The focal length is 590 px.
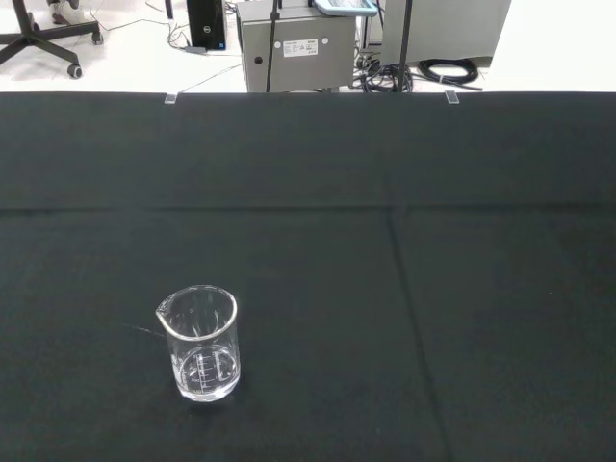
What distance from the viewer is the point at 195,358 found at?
0.532 meters

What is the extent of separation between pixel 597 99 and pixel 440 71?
153.7 centimetres

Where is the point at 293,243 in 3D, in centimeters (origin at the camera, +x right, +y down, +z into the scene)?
(-2.3, 1.6, 75.3)

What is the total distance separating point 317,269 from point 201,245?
0.152 meters

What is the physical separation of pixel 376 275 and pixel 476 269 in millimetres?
126

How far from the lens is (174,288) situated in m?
0.688

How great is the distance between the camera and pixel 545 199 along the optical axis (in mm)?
840

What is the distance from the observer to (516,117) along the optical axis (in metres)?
1.019

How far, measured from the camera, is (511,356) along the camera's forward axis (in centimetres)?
62.5

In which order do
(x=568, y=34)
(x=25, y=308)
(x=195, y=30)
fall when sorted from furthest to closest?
1. (x=195, y=30)
2. (x=568, y=34)
3. (x=25, y=308)

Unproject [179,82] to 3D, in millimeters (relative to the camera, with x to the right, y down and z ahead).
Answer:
(-546, -624, 2460)

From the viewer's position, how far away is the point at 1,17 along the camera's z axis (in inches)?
107.86

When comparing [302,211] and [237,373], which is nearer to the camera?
[237,373]

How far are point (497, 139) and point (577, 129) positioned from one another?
147 mm

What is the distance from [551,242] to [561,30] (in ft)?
3.291

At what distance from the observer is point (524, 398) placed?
0.586m

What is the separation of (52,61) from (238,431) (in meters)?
2.403

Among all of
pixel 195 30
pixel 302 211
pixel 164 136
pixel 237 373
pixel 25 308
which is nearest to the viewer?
pixel 237 373

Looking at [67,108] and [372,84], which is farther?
[372,84]

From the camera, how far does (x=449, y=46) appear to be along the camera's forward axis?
8.017 feet

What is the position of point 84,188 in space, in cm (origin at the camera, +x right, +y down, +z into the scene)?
(-31.8, -6.2, 83.2)

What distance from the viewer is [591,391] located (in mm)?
595
